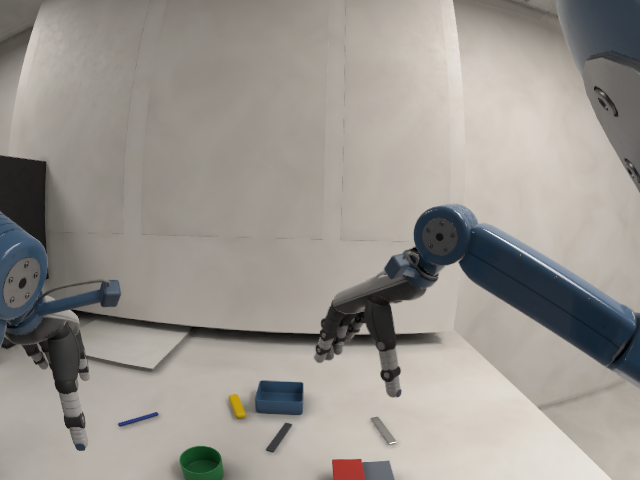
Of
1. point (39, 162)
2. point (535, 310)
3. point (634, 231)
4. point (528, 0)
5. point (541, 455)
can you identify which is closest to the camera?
point (535, 310)

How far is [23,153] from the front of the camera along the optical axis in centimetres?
123.4

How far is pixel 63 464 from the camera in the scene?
0.469 m

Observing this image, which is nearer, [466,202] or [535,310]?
[535,310]

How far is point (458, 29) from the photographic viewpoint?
1563 mm

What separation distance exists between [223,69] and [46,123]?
1.048 meters

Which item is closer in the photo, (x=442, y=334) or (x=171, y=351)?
(x=171, y=351)

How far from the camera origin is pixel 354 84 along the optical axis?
123.5 centimetres

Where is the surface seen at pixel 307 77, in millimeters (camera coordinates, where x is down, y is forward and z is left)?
(-671, 1230, 52)

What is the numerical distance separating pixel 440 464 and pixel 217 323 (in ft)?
3.403

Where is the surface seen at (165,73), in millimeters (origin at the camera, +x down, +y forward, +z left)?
(-748, 1217, 694)

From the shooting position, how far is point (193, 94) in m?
1.230

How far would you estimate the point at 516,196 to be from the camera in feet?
5.466

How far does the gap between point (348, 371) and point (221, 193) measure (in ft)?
2.811

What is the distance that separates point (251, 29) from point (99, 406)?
154.8 cm

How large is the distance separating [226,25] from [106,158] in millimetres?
817

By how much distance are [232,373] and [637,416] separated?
9.289 feet

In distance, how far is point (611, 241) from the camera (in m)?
1.701

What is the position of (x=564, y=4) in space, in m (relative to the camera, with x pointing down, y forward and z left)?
(-0.052, 0.043, -0.054)

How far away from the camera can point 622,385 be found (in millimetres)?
1779

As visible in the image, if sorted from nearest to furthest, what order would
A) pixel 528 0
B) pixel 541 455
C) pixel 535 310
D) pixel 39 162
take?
pixel 535 310, pixel 541 455, pixel 39 162, pixel 528 0

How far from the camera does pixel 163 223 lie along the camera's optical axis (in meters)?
1.284

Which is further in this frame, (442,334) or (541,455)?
(442,334)
